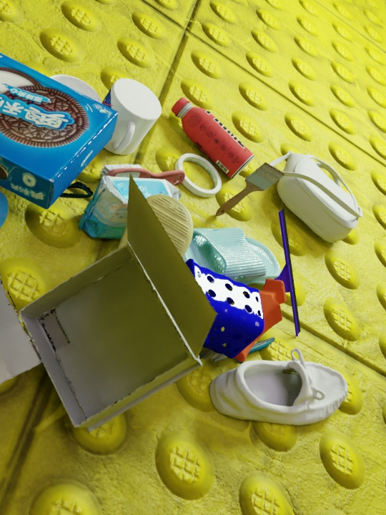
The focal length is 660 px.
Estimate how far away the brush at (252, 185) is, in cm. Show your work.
Opposite edges: (215, 216), (276, 168)
True span across the view ≈ 13.1 cm
Span in pixels = √((276 − 215)² + (216 − 168)²) = 78 px
Depth = focal length × true span ÷ span in pixels = 660 × 13.1 ÷ 78 = 110.8 cm
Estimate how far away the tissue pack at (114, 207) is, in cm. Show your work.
Opposite edges: (88, 235), (167, 181)
True span across the view ≈ 14.4 cm
Span in pixels = √((167 − 88)² + (235 − 181)²) = 96 px
Depth = focal length × true span ÷ span in pixels = 660 × 14.4 ÷ 96 = 99.0 cm
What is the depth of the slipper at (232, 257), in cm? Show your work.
Opposite edges: (193, 236), (280, 271)
True span across the view ≈ 14.9 cm
Span in pixels = √((280 − 193)² + (271 − 236)²) = 94 px
Depth = focal length × true span ÷ span in pixels = 660 × 14.9 ÷ 94 = 104.6 cm
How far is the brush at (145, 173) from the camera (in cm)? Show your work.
Opposite edges: (103, 169), (184, 178)
True span across the view ≈ 13.6 cm
Span in pixels = √((184 − 103)² + (178 − 169)²) = 81 px
Depth = focal length × true span ÷ span in pixels = 660 × 13.6 ÷ 81 = 110.8 cm
